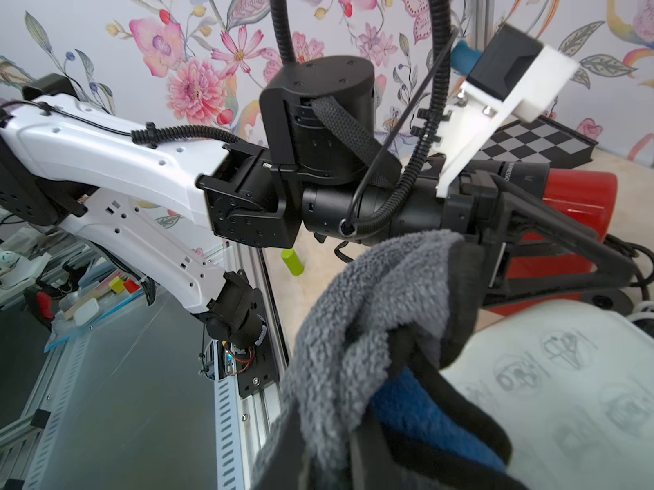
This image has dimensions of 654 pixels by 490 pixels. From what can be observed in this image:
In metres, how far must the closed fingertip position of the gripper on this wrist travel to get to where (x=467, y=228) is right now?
0.123

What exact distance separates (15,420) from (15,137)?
0.711m

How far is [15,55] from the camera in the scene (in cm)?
43.9

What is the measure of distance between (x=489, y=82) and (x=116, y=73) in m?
0.629

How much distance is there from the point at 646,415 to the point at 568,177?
231mm

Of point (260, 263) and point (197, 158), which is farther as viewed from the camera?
point (260, 263)

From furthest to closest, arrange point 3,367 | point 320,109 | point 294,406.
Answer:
1. point 3,367
2. point 320,109
3. point 294,406

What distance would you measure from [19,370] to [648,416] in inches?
43.85

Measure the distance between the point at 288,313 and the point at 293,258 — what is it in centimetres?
10.5

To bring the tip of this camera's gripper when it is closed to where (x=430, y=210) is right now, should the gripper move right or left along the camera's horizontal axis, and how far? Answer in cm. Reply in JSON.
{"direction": "right", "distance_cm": 6.8}

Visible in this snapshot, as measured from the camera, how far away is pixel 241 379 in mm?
479

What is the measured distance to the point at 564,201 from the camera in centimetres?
27.5

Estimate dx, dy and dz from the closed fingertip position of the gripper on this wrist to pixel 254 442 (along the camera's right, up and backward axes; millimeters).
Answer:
(-108, -223, -318)

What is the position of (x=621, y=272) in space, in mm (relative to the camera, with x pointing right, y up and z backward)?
(160, -14, -149)

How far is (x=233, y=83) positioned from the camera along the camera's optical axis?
1.872 feet

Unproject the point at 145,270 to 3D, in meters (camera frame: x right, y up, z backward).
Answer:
(-0.227, -0.028, -0.344)

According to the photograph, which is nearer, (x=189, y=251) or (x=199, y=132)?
(x=199, y=132)

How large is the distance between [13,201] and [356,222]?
1.011ft

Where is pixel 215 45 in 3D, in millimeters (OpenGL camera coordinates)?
(-218, 364, -523)

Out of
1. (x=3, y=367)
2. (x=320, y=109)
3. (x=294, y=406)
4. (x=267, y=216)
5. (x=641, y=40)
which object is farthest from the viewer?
(x=3, y=367)

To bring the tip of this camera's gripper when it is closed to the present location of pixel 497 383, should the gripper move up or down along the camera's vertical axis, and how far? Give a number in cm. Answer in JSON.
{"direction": "down", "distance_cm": 2.7}

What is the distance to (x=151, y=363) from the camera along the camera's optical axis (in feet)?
1.896

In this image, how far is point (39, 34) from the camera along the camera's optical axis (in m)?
0.432

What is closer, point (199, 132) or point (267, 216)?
point (267, 216)

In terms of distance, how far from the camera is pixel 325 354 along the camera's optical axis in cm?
7.4

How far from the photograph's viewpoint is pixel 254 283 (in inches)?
24.48

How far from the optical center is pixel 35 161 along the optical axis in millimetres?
231
